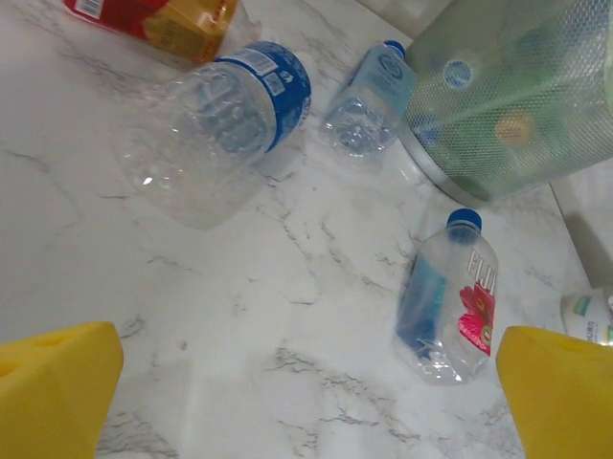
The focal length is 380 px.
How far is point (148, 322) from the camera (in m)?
0.186
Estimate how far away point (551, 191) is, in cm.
62.9
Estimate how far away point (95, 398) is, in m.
0.086
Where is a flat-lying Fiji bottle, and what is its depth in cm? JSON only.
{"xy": [445, 313], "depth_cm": 24.9}
